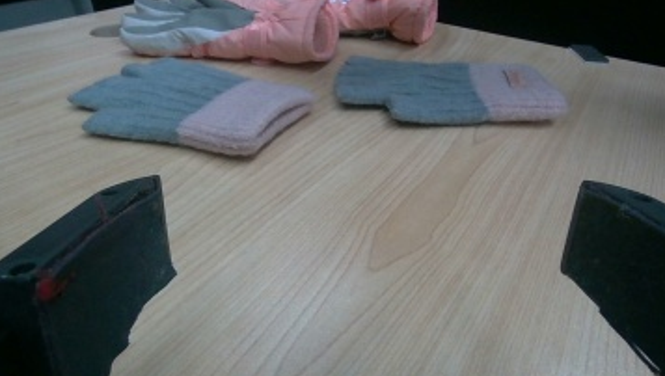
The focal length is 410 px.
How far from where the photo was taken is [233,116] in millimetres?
241

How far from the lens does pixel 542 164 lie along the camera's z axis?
237mm

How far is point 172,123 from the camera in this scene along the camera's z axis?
24.2 centimetres

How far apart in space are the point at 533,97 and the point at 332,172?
153mm

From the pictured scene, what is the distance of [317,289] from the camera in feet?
0.53

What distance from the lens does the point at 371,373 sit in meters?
0.13

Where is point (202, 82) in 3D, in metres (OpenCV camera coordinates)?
(-0.095, -0.077, 0.292)

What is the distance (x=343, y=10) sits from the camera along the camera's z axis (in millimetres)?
399

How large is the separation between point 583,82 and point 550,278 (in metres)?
0.24

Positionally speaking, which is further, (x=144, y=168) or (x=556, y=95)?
(x=556, y=95)

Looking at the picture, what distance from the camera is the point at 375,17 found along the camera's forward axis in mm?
392

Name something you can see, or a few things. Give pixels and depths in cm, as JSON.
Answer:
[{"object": "gloves", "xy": [185, 99], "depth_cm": 26.9}]

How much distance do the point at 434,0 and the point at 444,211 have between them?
26.9 cm

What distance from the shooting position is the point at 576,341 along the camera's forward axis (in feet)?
0.48

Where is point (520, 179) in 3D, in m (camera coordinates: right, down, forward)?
(0.104, -0.005, 0.224)

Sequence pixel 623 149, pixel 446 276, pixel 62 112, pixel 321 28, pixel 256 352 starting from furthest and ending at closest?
pixel 321 28 → pixel 62 112 → pixel 623 149 → pixel 446 276 → pixel 256 352

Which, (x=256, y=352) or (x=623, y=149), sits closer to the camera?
(x=256, y=352)

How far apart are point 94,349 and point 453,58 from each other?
37.7 cm
